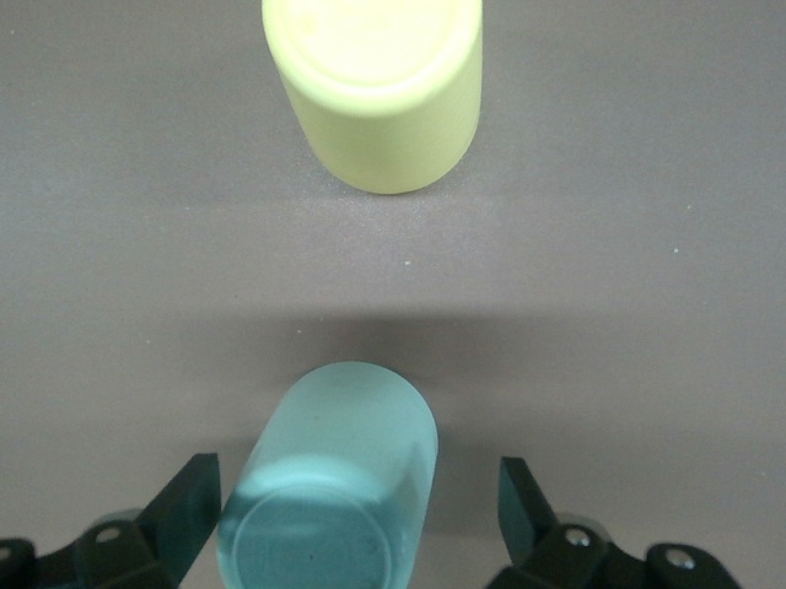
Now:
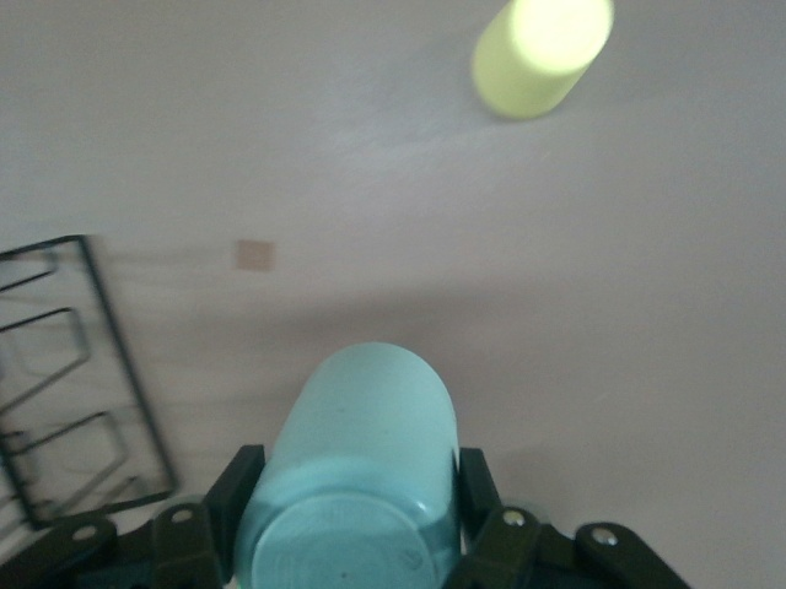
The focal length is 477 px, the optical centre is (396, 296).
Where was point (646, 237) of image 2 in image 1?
[565, 437]
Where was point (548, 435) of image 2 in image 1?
out of view
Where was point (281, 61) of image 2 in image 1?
out of view
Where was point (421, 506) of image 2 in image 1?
moved
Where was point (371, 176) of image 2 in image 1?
[108, 253]
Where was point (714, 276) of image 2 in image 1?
[677, 525]
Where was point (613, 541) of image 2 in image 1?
on the gripper
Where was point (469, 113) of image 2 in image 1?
[283, 176]
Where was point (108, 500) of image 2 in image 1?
out of view
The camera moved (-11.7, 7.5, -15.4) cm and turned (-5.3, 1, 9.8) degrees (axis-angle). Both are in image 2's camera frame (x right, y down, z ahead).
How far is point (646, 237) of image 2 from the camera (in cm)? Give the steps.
Same point in image 1: (565, 437)
Lens distortion: small
Without the rotation = (565, 437) rotated by (5.3, -1, -9.8) degrees = (570, 361)
Shift in y = 361 - 237 = 124 px
Pixels from centre = 361 - 296 = 65 px
Depth = (focal length · move down - pixels from centre · move ahead) / shift = (477 · 7.5 - 65 · (-15.4)) / 124 = (3577.5 - (-1001)) / 124 = 4578.5 / 124 = 36.9 cm
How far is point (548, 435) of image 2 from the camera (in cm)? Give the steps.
Same point in image 1: out of view, so can't triangulate
Depth ≈ 39.5 cm
